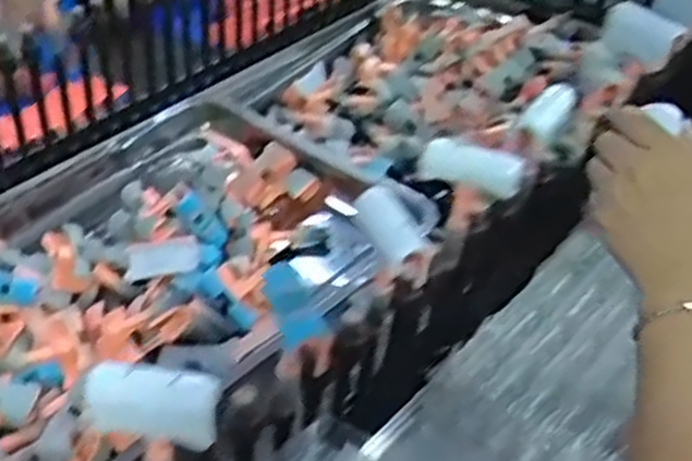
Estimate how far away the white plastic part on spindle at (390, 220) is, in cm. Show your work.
Opposite edges: (366, 189), (414, 254)
True size ≈ 6.0 cm
Apparent size = √((414 - 366)² + (254 - 189)²) = 81 px
Focal length ≈ 850 px
Depth = focal length × true size / apparent size = 850 × 6.0 / 81 = 63.0 cm
